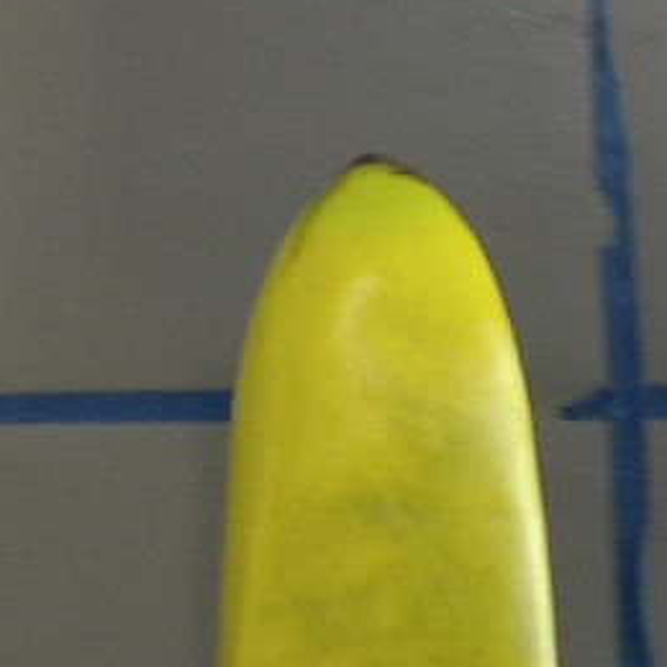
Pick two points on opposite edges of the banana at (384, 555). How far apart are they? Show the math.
True size ≈ 4.2 cm
Edges: (227, 555), (547, 555)
Size in the image = 547 - 227 = 320 px
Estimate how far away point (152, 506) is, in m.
0.364
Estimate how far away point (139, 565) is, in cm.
36.3
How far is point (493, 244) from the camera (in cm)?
35.3
